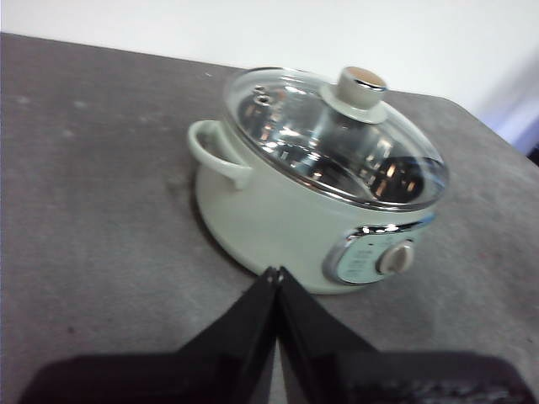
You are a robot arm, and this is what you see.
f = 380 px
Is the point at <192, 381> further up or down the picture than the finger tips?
In the picture, the point at <192, 381> appears further down.
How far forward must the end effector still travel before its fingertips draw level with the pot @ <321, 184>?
Roughly 6.5 in ahead of the tips.
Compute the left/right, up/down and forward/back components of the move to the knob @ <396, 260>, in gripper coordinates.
It's 4.1 in to the right, 3.6 in down and 7.1 in forward in the gripper's frame.
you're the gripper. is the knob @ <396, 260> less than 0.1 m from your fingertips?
Nope
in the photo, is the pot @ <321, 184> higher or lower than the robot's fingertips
The pot @ <321, 184> is higher in the photo.
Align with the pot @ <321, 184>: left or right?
For the pot @ <321, 184>, it's right.
